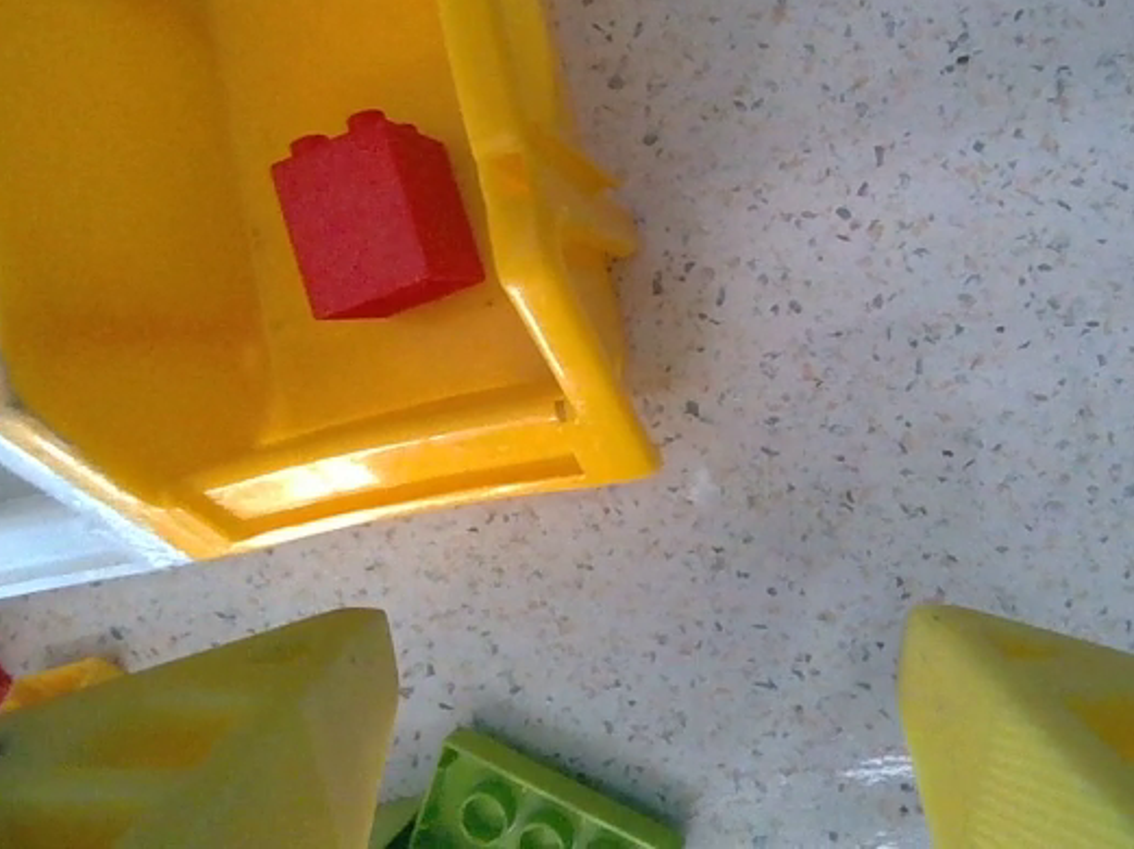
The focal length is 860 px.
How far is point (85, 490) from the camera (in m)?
0.184
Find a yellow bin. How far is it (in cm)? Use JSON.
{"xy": [109, 197], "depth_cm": 19.5}
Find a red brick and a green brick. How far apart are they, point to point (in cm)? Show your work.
Red brick: pixel (373, 216), depth ≈ 19.2 cm
Green brick: pixel (523, 808), depth ≈ 20.9 cm
Offset across the image ≈ 14.7 cm
Depth offset = 20.9 - 19.2 = 1.7 cm
Straight-line distance = √(offset across the image² + depth offset²) = √(14.7² + 1.7²) = 14.8 cm
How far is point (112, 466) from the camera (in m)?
0.180
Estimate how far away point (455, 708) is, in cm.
22.5
